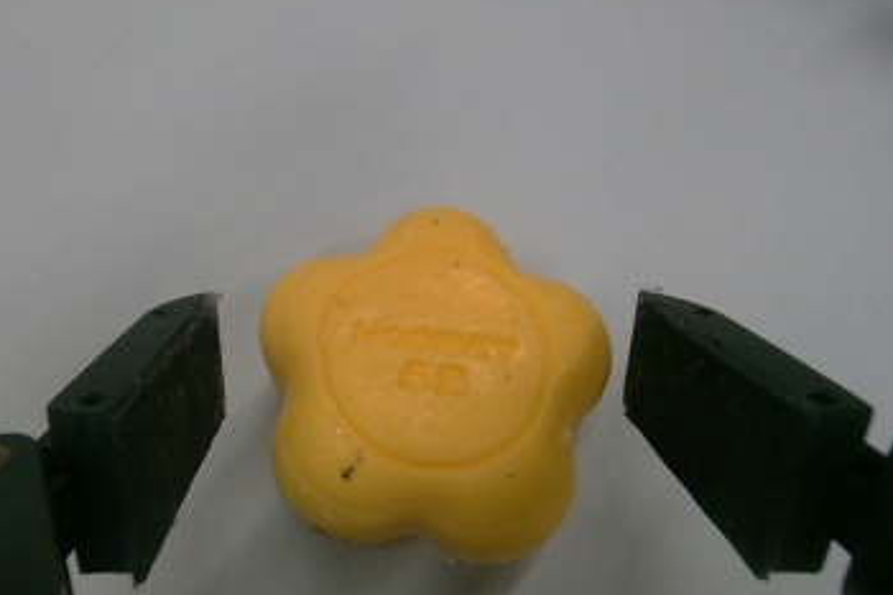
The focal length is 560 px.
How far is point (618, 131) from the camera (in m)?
0.157
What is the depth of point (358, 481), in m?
0.085
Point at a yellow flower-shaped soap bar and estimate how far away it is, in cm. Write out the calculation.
Position in the image: (437, 351)
Opposite edges: (263, 352), (590, 407)
Apparent size = sqrt((590 - 263)^2 + (407 - 352)^2) = 332 px
Real size ≈ 5.8 cm
Depth = focal length * real size / apparent size = 560 * 5.8 / 332 = 9.8 cm
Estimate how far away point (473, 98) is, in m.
0.163
